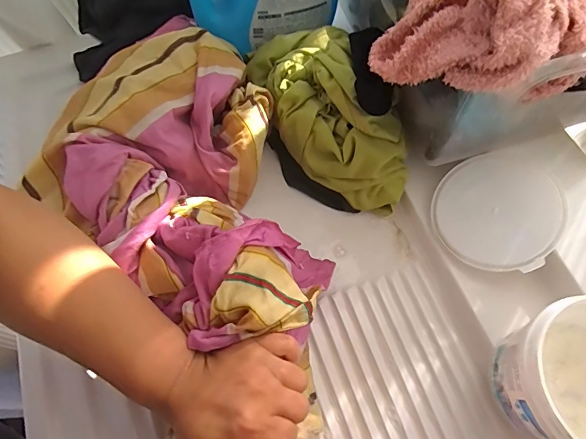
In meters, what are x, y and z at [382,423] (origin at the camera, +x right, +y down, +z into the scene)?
(0.086, 0.195, 0.393)

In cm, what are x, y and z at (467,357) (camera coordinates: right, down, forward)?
(18.0, 14.2, 42.5)

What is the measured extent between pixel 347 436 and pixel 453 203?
0.263 meters

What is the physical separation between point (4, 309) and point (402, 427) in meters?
0.355

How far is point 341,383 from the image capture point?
0.405 meters

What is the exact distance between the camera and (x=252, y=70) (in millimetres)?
487

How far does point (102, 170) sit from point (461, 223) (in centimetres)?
37.0

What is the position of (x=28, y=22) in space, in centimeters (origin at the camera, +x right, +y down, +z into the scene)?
(-36.5, -27.2, 56.8)

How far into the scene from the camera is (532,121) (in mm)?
425

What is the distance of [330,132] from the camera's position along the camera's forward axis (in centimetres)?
43.8

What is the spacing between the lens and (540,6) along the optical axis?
27.7 cm

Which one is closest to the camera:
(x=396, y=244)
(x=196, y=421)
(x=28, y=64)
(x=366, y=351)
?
(x=196, y=421)

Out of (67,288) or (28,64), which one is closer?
(67,288)

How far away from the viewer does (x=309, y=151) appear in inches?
17.93

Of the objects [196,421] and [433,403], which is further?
[433,403]

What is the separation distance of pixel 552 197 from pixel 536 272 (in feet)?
0.255

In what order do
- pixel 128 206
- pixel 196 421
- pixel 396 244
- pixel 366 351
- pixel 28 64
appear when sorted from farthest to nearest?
pixel 28 64 → pixel 396 244 → pixel 366 351 → pixel 128 206 → pixel 196 421

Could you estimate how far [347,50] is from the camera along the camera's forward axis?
42.8cm

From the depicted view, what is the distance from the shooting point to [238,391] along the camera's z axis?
298mm

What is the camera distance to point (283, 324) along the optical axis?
0.338 m

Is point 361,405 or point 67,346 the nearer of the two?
point 67,346

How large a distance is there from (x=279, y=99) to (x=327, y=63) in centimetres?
6.7

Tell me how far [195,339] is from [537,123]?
0.402m
